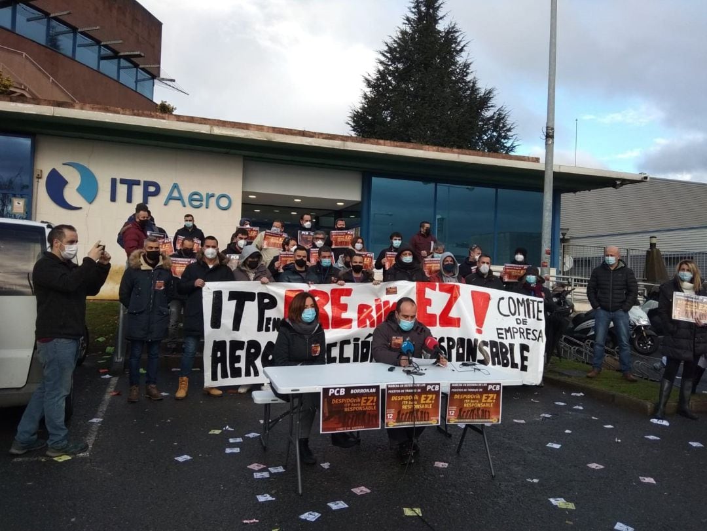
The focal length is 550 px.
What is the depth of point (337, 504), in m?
4.012
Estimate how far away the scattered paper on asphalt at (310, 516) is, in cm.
381.8
